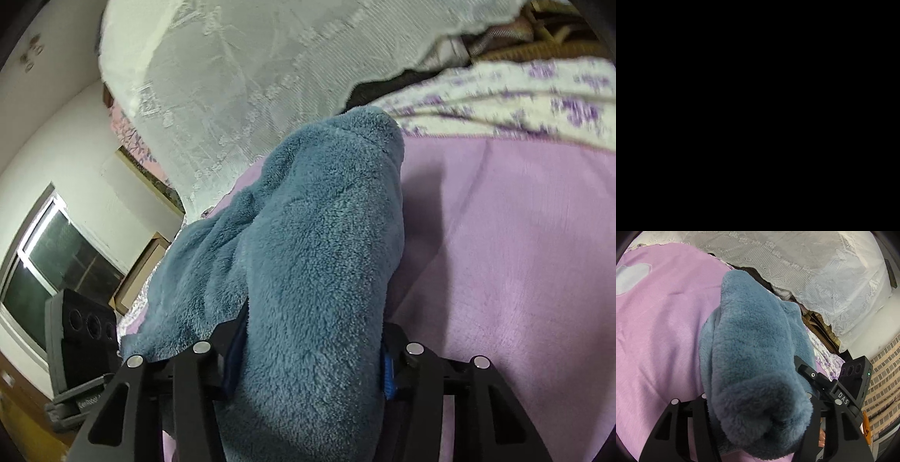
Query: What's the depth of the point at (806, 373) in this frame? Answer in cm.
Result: Approximately 13.2 centimetres
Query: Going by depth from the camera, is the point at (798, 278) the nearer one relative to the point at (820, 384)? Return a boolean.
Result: False
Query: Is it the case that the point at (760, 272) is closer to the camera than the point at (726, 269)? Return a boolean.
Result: False
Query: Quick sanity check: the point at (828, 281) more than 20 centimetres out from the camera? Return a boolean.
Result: True
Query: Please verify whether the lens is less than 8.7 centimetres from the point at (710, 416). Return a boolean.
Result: True
